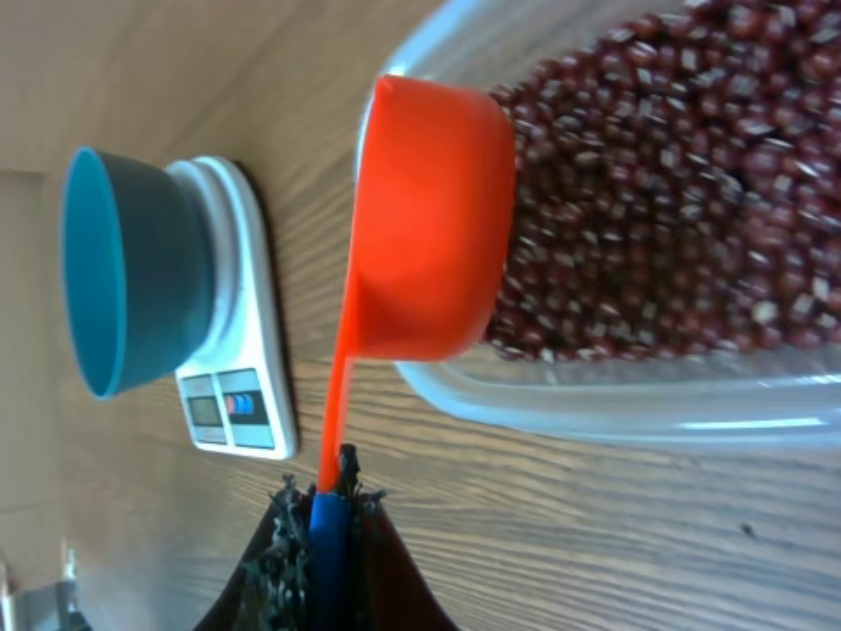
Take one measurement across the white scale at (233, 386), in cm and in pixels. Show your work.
Physical size ≈ 21.0 cm
Opposite edges: (199, 159), (243, 455)
Size in the image = √((243 − 199)² + (455 − 159)²) = 299 px
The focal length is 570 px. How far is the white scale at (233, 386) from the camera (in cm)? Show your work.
Depth = focal length × physical size ÷ size in the image = 570 × 21.0 ÷ 299 = 40.0 cm
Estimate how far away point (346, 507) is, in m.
0.083
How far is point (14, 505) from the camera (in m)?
1.033
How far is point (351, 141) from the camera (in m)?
0.311
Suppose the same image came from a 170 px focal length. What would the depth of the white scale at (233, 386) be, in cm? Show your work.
Depth = focal length × physical size ÷ size in the image = 170 × 21.0 ÷ 299 = 11.9 cm
